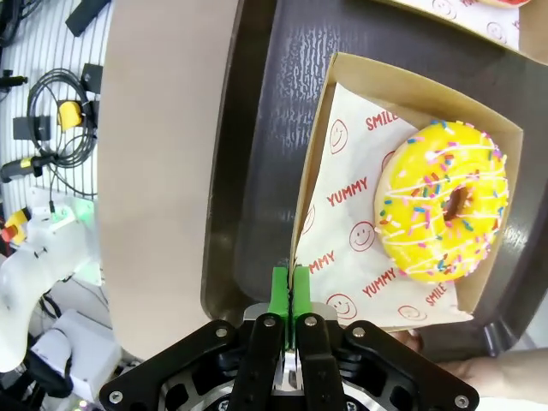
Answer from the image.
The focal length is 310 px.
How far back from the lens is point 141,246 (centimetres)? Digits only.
49.9
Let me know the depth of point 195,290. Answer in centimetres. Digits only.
51.7
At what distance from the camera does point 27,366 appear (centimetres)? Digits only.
128.7
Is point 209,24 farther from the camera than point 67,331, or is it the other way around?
point 67,331
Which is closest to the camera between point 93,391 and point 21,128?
point 21,128
